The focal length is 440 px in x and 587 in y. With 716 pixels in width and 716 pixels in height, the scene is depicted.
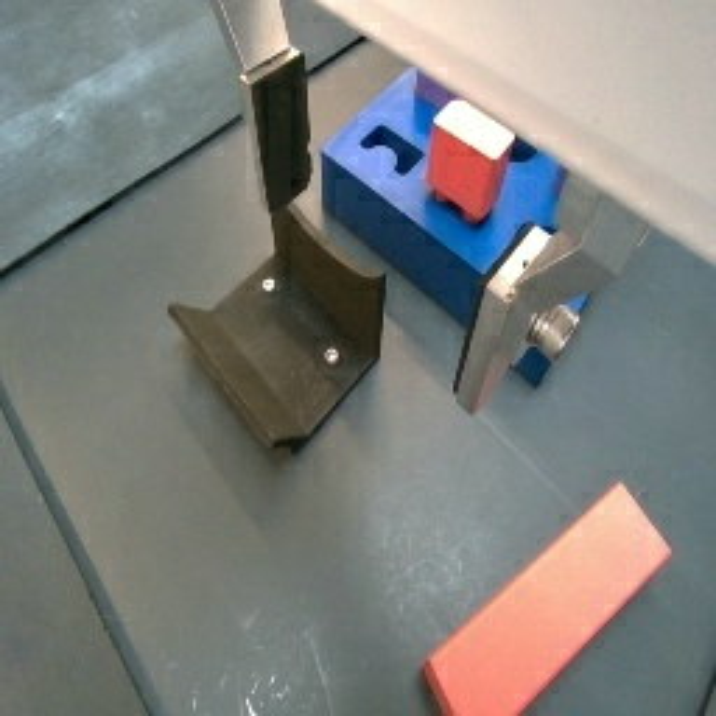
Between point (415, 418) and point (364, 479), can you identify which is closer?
point (364, 479)

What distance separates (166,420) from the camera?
0.320 m

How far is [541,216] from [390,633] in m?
0.256

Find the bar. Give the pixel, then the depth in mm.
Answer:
(549, 647), 233 mm

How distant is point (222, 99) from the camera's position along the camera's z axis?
462 millimetres

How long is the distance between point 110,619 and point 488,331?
0.868 feet

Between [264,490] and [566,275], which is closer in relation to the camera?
[566,275]

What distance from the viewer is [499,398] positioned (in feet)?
1.077

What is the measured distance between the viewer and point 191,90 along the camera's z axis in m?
0.447

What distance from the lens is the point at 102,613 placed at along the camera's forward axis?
10.40 inches

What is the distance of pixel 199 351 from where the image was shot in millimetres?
304

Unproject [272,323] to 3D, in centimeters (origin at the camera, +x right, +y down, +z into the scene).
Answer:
(-6.2, -2.1, 34.9)

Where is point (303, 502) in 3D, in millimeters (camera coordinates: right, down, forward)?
(-31, 73, 294)

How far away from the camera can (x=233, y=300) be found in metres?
0.359

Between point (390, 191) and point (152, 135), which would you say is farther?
point (152, 135)

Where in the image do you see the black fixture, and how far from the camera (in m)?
[283, 351], 0.338 m

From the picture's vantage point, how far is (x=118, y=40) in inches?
16.33

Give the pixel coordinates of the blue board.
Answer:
(390, 239)

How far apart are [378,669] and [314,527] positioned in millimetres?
75

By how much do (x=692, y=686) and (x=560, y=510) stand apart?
9.4 cm
